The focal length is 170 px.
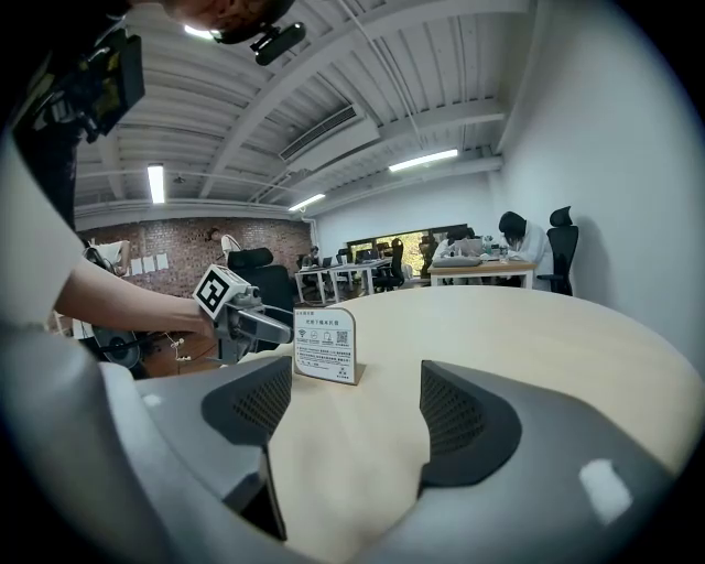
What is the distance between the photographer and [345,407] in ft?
0.616

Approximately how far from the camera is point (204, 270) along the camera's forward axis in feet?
9.626

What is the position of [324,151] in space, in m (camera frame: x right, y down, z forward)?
(-0.464, -1.948, 2.143)

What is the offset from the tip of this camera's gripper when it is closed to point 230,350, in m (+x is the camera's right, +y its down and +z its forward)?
(-0.197, 0.063, 0.119)

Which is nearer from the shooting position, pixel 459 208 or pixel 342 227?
pixel 459 208

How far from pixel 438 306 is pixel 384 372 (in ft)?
1.054

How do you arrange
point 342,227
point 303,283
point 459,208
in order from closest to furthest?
1. point 459,208
2. point 303,283
3. point 342,227

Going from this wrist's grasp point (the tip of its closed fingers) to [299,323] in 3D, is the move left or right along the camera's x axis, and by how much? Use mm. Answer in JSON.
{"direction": "left", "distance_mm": 90}

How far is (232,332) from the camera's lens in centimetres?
22.6

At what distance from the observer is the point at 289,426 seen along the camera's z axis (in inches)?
6.18

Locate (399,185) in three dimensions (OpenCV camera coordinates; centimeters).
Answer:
(97.6, -209.0, 334.4)

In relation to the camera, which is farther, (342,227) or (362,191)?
(342,227)

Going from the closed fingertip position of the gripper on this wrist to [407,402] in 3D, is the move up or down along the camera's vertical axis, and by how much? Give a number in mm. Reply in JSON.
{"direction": "down", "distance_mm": 104}

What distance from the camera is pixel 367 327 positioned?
420 millimetres

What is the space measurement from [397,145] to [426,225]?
193.7 cm

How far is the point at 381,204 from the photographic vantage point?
13.682ft

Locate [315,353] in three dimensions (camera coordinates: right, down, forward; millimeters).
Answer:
(-64, 119, 256)

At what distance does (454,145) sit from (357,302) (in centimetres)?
387.6

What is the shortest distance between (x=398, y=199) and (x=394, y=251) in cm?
204.5

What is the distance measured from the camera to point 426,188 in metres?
3.500

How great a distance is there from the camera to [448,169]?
2649 mm

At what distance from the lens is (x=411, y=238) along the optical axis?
13.596 ft

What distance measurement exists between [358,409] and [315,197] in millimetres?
3904

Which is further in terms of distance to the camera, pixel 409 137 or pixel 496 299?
pixel 409 137

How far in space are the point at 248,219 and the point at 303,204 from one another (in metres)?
1.614

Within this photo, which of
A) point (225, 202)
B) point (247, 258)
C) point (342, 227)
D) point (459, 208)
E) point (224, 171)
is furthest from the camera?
point (342, 227)

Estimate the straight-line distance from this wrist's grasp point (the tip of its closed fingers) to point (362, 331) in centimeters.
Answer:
30.9
